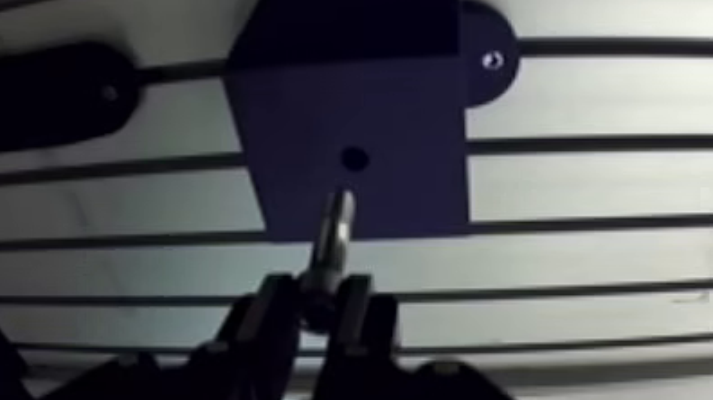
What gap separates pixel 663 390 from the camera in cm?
40.0

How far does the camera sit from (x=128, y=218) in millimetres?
357

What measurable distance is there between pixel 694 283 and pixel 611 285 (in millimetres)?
48

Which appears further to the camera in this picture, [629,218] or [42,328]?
[42,328]

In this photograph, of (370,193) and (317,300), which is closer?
(317,300)

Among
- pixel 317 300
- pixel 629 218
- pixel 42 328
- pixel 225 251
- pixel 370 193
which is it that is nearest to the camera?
pixel 317 300

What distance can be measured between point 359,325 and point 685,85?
0.198 m

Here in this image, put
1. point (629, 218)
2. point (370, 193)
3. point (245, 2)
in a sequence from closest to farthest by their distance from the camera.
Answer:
point (370, 193), point (245, 2), point (629, 218)

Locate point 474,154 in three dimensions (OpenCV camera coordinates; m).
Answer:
(0.053, -0.021, 0.309)

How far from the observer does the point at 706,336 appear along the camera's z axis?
0.379 m

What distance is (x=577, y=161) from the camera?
30.3 centimetres

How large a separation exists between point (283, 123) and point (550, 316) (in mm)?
222

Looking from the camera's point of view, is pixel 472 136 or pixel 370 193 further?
pixel 472 136

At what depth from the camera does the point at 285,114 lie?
218 mm

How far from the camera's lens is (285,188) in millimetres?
238

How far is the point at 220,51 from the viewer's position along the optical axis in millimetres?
286

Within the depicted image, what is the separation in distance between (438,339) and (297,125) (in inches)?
8.52

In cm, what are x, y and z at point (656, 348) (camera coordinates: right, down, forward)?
(18.3, 9.1, 38.8)

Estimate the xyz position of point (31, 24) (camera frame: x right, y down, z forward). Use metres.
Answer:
(-0.150, -0.080, 0.283)

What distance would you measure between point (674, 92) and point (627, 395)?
22.2 cm

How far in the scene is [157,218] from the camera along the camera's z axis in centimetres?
35.5

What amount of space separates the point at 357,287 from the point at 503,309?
227mm

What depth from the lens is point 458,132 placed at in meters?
0.215
